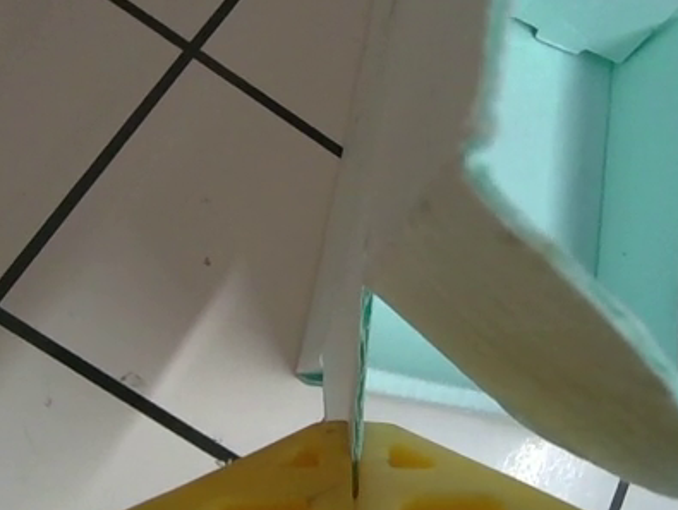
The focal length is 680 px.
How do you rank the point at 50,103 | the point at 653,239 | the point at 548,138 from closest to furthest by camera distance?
the point at 50,103 < the point at 653,239 < the point at 548,138

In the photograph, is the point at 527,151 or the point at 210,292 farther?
the point at 527,151

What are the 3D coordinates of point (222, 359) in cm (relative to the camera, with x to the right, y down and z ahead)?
(-3.4, 3.1, 20.3)

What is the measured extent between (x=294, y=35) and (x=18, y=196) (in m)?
0.103

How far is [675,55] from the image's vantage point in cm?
23.5

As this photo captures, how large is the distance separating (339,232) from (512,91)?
9.2 centimetres

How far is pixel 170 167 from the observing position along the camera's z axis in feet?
0.687

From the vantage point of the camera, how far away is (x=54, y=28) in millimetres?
207

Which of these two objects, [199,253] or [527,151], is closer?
[199,253]

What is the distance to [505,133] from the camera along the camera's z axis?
24.7 cm

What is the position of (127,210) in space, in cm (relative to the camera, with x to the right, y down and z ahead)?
(-6.3, -1.4, 20.3)

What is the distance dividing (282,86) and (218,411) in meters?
0.106

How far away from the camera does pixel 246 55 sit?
0.223 meters

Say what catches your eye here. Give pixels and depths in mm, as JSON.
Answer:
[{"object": "paper box", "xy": [575, 139], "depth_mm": 253}]

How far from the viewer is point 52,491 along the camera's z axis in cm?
18.4

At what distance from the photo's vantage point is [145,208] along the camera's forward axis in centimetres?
20.5

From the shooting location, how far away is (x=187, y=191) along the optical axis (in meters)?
0.209

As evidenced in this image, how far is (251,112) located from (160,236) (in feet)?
0.165
